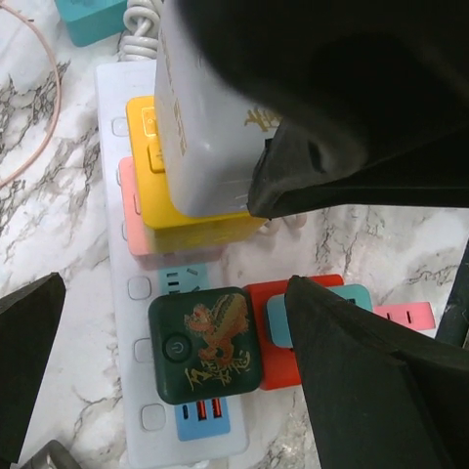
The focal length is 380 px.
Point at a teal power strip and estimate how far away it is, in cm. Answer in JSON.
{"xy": [93, 20], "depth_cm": 33.7}
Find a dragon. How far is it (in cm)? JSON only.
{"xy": [221, 322], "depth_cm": 20.4}
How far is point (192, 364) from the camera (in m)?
0.20
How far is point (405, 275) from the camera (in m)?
0.29
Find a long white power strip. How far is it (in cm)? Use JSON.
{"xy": [153, 444], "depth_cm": 23.9}
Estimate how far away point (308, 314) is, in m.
0.12
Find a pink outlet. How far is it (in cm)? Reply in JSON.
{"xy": [416, 317], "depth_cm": 22.2}
